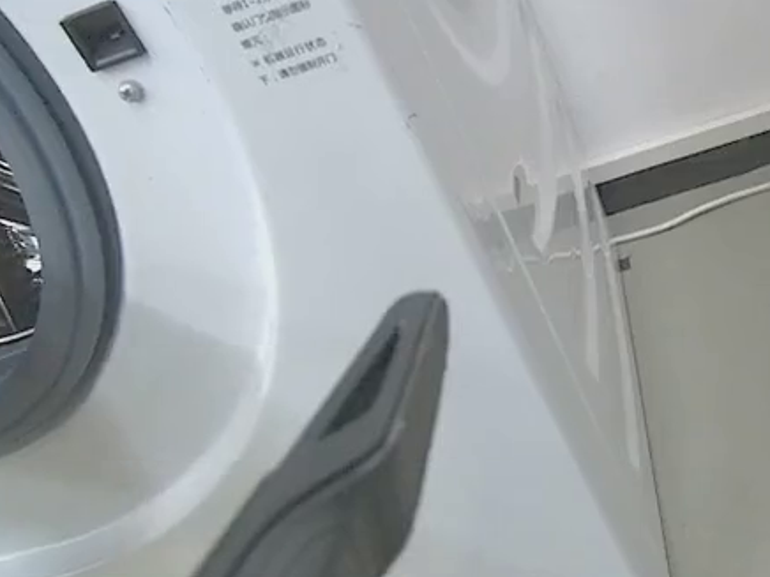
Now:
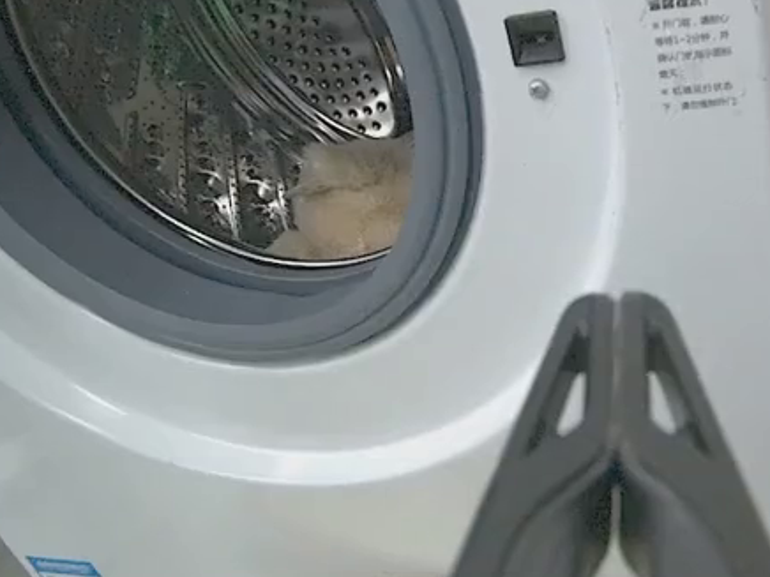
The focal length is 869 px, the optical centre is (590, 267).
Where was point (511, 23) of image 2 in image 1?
[70, 24]
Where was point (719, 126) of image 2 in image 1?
[329, 87]
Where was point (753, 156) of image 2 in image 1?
[377, 112]
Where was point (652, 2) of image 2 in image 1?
out of view
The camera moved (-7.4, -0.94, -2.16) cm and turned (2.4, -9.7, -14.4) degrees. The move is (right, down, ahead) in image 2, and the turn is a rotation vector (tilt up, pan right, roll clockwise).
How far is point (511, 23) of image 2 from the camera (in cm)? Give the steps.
Same point in image 1: (70, 24)
Lens distortion: small
Corrected for the turn = (70, 24) rotated by (-2.4, 9.7, 14.4) degrees = (320, -15)
Shift in x = 320 - 511 = -191 px
Pixels from centre = 320 - 590 = -270 px
Depth = (focal length · move right - pixels from centre · move ahead) / shift = (869 · (-7.4) - (-270) · (-2.16)) / (-191) = (-6430.6 - 583.2) / (-191) = -7013.8 / (-191) = 36.7 cm
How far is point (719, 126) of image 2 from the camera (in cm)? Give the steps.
Same point in image 1: (329, 87)
Lens distortion: small
Corrected for the turn = (329, 87) rotated by (-2.4, 9.7, 14.4) degrees = (529, 91)
Shift in x = 529 - 719 = -190 px
Pixels from centre = 529 - 590 = -61 px
Depth = (focal length · move right - pixels from centre · move ahead) / shift = (869 · (-7.4) - (-61) · (-2.16)) / (-190) = (-6430.6 - 131.76) / (-190) = -6562.36 / (-190) = 34.5 cm
